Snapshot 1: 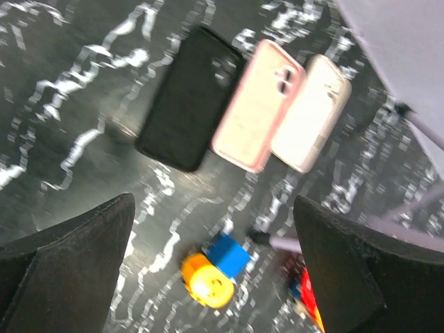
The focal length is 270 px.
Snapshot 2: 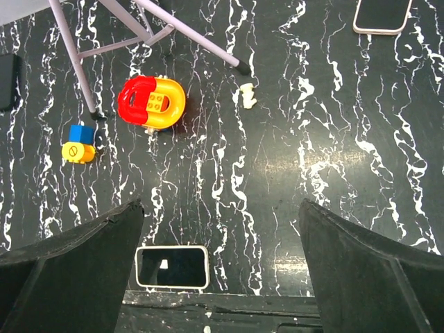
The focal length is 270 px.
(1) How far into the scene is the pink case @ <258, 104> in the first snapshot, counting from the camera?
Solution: approximately 338mm
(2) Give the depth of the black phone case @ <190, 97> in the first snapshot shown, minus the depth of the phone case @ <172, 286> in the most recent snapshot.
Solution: -210mm
